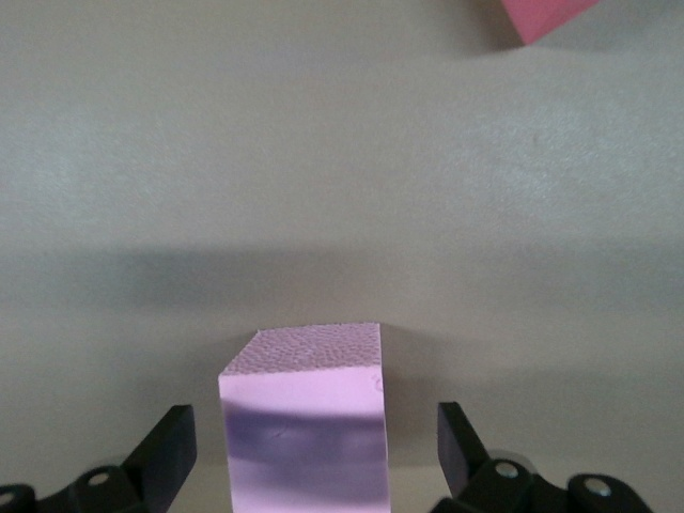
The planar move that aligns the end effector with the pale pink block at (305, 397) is 0.3 centimetres to the left and 1.7 centimetres up.
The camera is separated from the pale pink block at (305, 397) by 13.7 centimetres.
